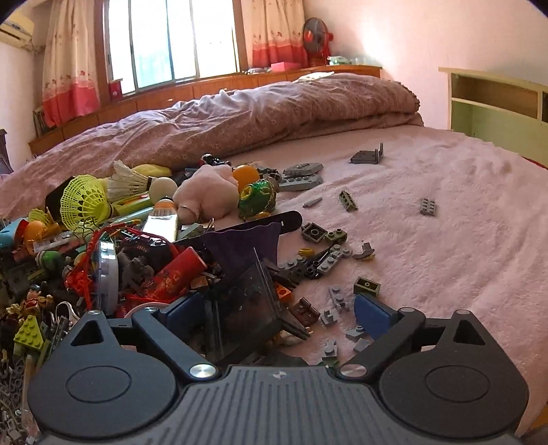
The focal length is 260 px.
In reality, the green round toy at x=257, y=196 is 1.7 inches wide.
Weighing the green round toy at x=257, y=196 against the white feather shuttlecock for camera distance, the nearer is the green round toy.
